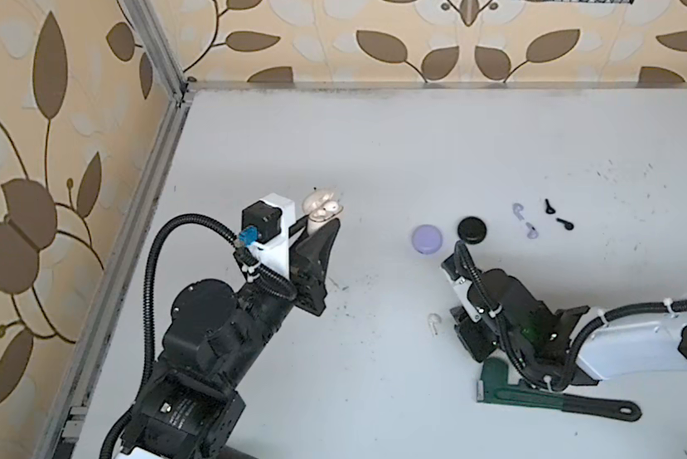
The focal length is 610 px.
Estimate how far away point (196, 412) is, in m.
0.54
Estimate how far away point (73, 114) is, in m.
0.92
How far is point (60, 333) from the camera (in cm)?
90.2
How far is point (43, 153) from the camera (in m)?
0.87
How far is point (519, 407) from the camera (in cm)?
83.1
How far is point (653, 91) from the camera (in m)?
1.23
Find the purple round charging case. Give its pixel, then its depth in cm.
(425, 239), 99.5 cm
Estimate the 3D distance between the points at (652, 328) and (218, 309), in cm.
39.1
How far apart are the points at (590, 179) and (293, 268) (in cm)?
62.8
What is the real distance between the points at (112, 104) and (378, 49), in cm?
48.3
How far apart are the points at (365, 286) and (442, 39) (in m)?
0.49
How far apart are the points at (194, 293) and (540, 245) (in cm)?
60.4
